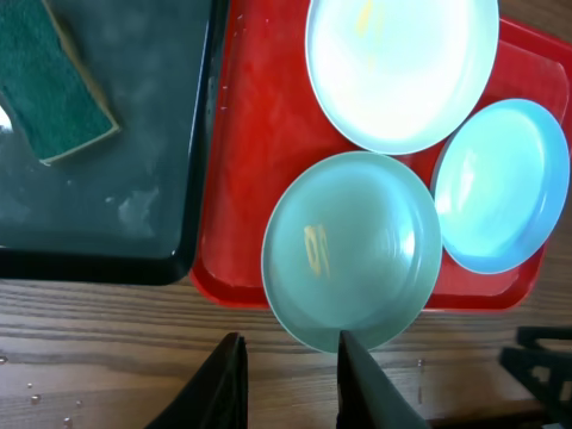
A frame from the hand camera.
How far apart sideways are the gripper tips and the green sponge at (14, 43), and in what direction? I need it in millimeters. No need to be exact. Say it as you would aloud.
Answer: Left one hundred sixty-nine millimetres.
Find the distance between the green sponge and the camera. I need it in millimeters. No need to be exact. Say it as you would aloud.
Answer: Two hundred thirty-three millimetres.
